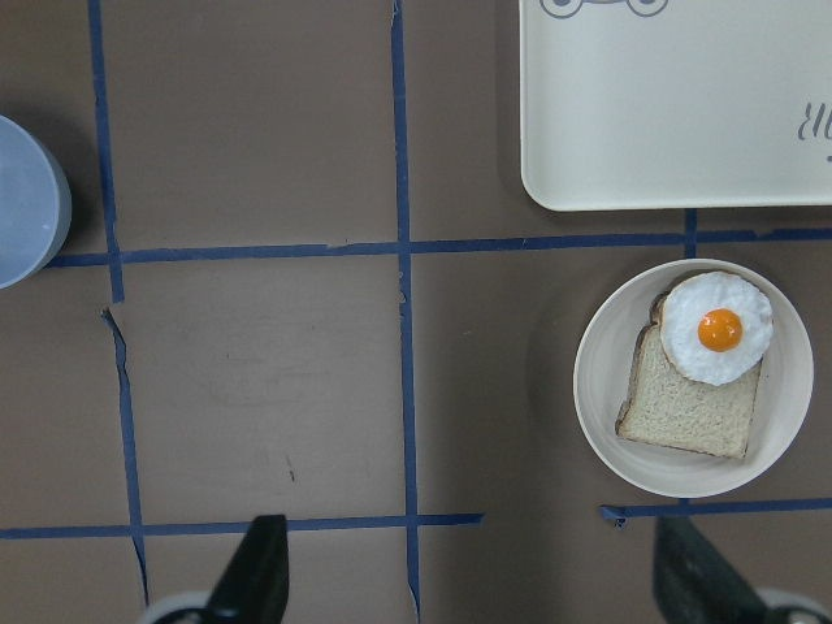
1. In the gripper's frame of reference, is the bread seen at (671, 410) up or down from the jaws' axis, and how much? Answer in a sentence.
The TCP, moving up or down in the gripper's own frame to center on the bread seen at (671, 410), needs to go 6.0 cm down.
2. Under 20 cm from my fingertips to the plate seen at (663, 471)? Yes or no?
No.
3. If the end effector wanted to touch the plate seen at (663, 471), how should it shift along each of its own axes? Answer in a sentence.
The TCP reaches the plate seen at (663, 471) after a tool-frame translation of 19.8 cm right, 11.6 cm down and 34.8 cm forward.
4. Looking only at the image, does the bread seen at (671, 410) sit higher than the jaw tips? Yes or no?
Yes.
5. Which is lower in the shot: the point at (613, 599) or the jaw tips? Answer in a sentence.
In the shot, the point at (613, 599) appears lower than the jaw tips.
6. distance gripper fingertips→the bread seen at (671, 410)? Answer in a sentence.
The separation between the fingertips and the bread seen at (671, 410) measures 39.9 cm.
